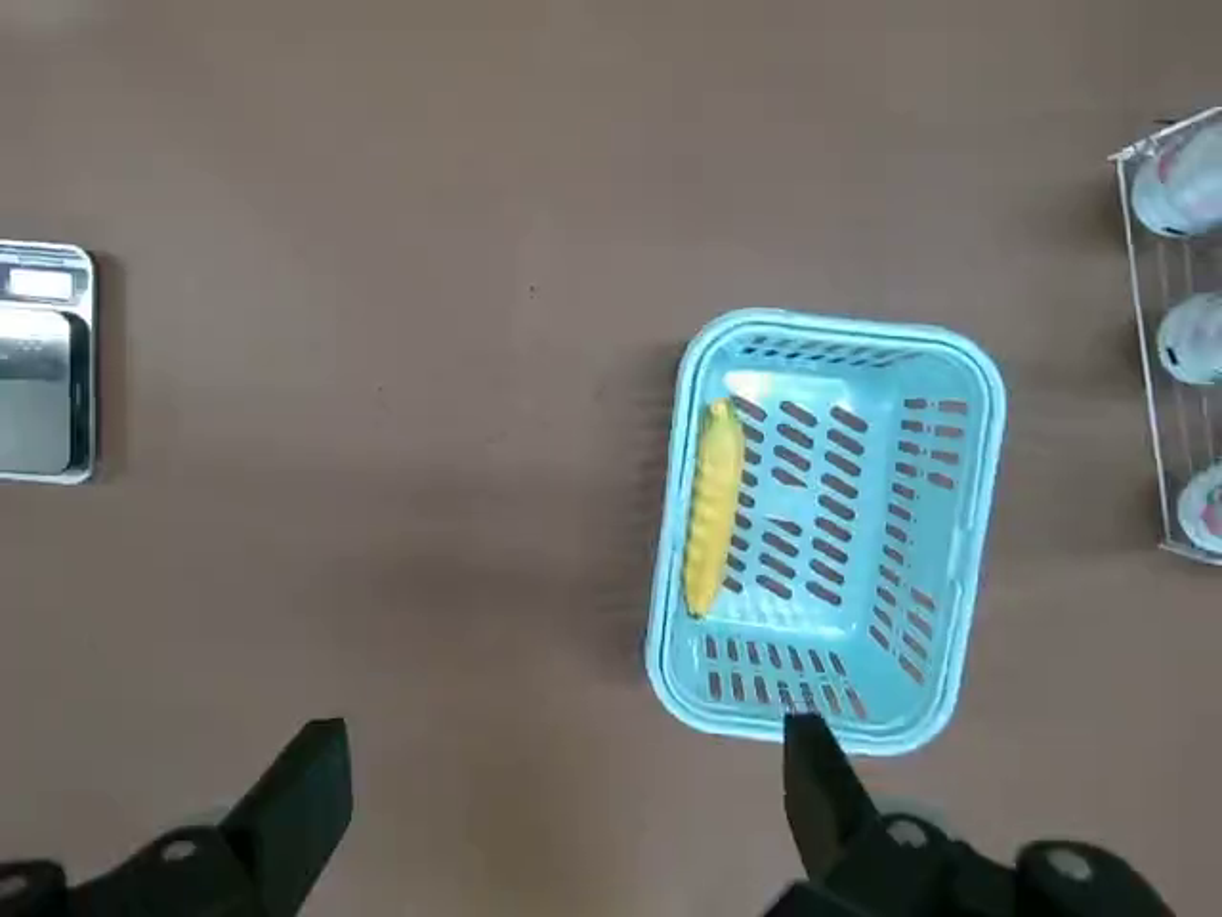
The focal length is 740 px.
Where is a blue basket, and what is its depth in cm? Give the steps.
Location: (969, 518)
Endpoints: (660, 508), (982, 552)
Span in pixels = sqrt((982 - 660)^2 + (552 - 508)^2) = 325 px
Real span ≈ 20.2 cm
Distance = focal length * real span / span in pixels = 740 * 20.2 / 325 = 46.0 cm
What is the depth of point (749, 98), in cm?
58.4
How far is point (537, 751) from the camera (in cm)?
65.5
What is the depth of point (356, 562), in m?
0.65
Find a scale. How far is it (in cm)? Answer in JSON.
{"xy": [48, 363], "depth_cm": 62.7}
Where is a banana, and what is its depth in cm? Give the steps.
Location: (715, 511)
Endpoints: (699, 617), (728, 398)
Span in pixels = sqrt((728 - 699)^2 + (617 - 398)^2) = 221 px
Real span ≈ 18.0 cm
Distance = focal length * real span / span in pixels = 740 * 18.0 / 221 = 60.3 cm
